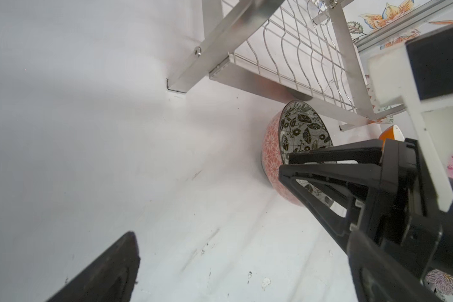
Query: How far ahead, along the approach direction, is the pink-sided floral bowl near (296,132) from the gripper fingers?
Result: 16.8 centimeters.
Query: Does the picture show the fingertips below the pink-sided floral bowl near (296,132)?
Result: Yes.
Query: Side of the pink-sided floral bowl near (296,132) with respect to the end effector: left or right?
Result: Right.
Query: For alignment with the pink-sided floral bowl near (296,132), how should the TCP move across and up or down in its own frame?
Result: 6.5 centimeters to the right, 4.1 centimeters down.
